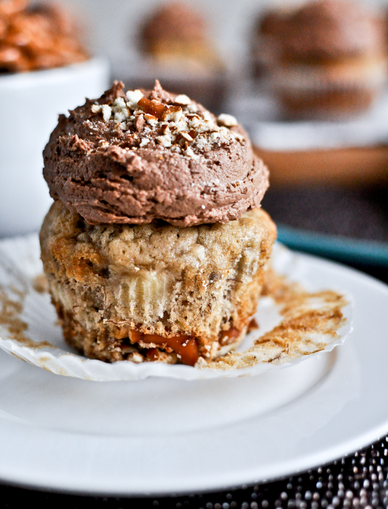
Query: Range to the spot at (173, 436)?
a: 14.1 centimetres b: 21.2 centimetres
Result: b
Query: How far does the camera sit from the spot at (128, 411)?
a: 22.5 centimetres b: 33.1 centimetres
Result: a
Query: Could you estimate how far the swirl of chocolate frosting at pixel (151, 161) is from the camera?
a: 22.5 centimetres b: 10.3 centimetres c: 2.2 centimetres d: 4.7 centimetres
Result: a
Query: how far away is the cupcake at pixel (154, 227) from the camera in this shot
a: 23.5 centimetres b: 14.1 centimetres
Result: a
